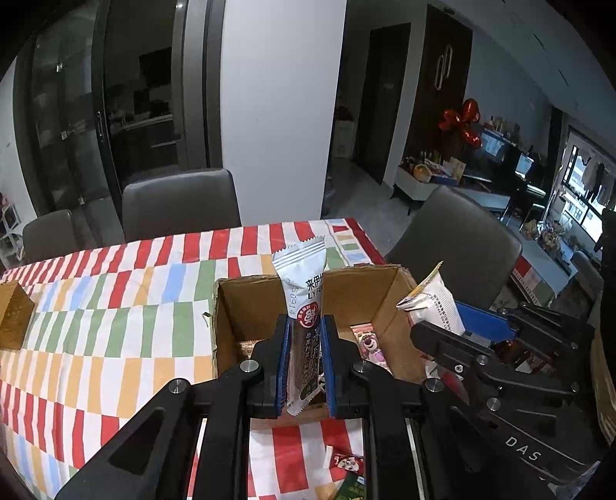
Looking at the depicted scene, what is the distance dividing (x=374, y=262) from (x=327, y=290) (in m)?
0.262

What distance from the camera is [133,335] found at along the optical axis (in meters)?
0.328

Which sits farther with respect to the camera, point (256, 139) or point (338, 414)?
point (256, 139)

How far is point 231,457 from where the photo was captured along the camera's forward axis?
4.0 centimetres

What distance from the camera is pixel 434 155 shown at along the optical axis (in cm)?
212.1

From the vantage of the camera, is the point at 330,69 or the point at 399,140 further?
the point at 399,140

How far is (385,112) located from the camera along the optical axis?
7.502ft

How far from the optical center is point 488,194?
216.1 cm

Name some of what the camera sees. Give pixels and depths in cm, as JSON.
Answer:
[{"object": "striped tablecloth", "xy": [116, 308], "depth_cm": 36.0}, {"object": "pink bear-print packet", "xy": [370, 346], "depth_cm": 34.0}, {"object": "cardboard box", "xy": [377, 304], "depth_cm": 34.4}, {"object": "slim white-and-brown packet", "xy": [304, 292], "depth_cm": 10.6}]

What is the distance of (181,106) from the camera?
1049mm

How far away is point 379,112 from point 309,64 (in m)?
1.989

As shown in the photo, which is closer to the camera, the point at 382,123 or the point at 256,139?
the point at 256,139

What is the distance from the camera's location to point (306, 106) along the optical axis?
103.9 cm

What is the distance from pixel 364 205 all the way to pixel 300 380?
7.562 ft

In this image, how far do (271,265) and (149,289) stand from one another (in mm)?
267

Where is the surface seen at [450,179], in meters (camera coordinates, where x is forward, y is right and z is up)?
(1.982, 1.481, 0.842)

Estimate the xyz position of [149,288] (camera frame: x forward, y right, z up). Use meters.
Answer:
(0.409, -0.319, -0.055)

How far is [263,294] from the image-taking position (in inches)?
10.78
